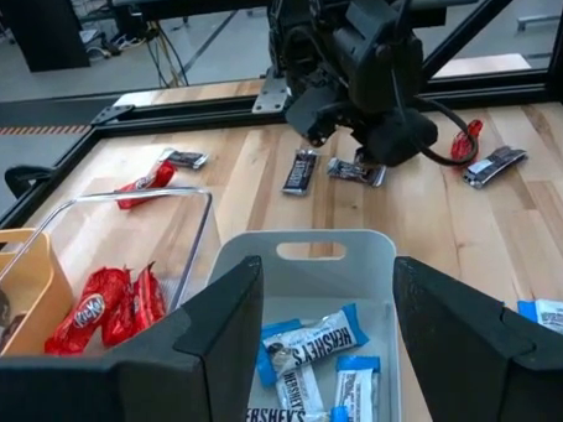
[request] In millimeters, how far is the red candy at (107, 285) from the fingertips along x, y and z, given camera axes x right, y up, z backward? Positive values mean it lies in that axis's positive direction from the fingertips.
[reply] (-181, -57, -258)
